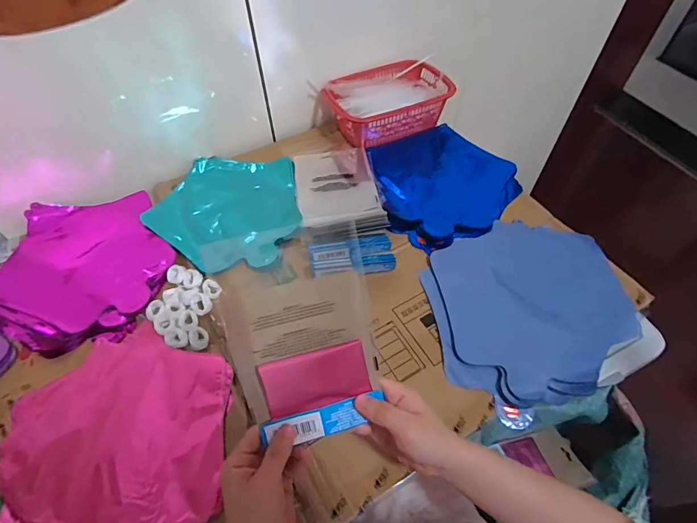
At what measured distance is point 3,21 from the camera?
45.2cm

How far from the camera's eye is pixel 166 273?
0.555 meters

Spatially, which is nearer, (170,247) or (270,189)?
(170,247)

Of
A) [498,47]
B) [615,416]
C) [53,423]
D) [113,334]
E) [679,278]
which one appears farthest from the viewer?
[679,278]

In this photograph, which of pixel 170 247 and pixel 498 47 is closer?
pixel 170 247

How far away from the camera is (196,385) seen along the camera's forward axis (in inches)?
18.35

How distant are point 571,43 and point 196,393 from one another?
120.1cm

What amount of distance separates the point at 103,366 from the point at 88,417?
6.0 centimetres

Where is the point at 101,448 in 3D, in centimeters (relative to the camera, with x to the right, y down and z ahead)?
(-26.1, 19.8, 42.5)

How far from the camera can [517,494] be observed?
1.213ft

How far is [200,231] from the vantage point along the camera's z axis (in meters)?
0.599

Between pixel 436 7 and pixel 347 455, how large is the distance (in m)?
0.837

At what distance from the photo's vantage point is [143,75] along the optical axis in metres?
0.588

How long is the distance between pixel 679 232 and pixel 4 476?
188.6 centimetres

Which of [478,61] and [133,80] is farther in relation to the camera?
[478,61]

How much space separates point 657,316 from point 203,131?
188.0cm

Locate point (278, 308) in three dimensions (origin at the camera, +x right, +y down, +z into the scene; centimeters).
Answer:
(-9.2, 6.3, 53.1)

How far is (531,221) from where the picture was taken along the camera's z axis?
25.89 inches

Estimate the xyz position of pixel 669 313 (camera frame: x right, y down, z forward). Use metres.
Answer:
(1.293, 0.209, 1.615)

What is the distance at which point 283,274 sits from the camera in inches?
21.90

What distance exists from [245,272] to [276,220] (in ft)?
0.314

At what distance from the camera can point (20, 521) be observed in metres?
0.391

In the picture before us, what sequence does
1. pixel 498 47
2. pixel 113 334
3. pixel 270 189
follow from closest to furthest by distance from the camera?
pixel 113 334 → pixel 270 189 → pixel 498 47
